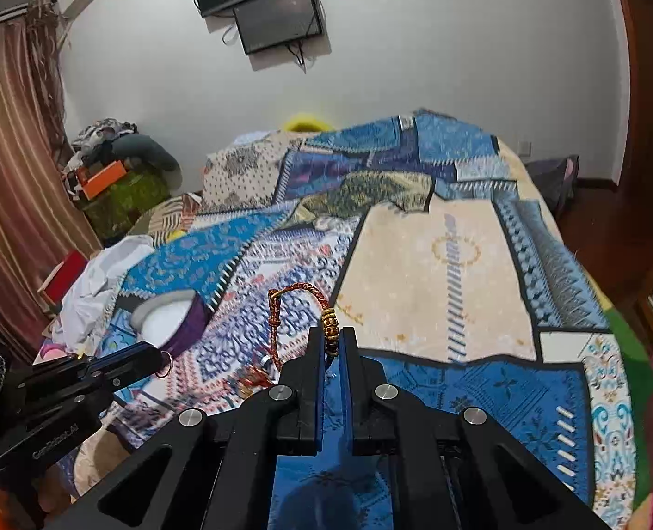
Prompt: From where this photo was taken, how far away is the spot at (302, 34)? Give it in cm.
Response: 99.9

Prompt: I want to know how far the spot at (267, 105) is from the camera. Give it in cm.
Response: 132.4

Prompt: I'd like the distance from the camera to the spot at (563, 284). Give it in cm.
Response: 19.9

Prompt: Would you say the spot at (132, 91) is behind the spot at (381, 262), depth-wise, from the camera's view?
Response: Yes.

Prompt: Is the spot at (398, 422) nearer to the camera than the spot at (205, 154), or the other way round?
Response: spot at (398, 422)

Prompt: Work out how far the spot at (563, 284) is from the spot at (132, 91). Give it in cm.
Response: 210.9

Prompt: How far is the spot at (267, 105) away from the spot at (398, 422)? Give it in cm.
Response: 157.7

